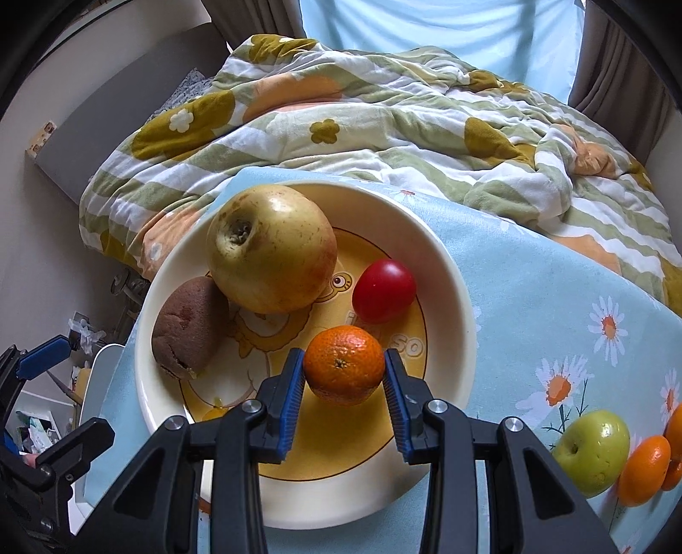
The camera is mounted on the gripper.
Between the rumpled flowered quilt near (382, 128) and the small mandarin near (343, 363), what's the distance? Taking depth into account, the rumpled flowered quilt near (382, 128) and the small mandarin near (343, 363) are 0.522 m apart.
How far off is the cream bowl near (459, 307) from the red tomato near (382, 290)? The direct distance between the red tomato near (382, 290) and the cream bowl near (459, 307) works out to 0.038 m.
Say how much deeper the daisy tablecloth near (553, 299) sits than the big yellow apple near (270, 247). The difference in camera distance, the daisy tablecloth near (553, 299) minus the big yellow apple near (270, 247), is 0.028 m.
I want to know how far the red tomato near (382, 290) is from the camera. The red tomato near (382, 290) sits 0.128 m from the camera.
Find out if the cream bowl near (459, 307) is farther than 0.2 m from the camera no
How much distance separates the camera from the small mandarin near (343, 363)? The small mandarin near (343, 363) is at a depth of 0.102 m.
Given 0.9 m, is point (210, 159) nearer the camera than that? yes
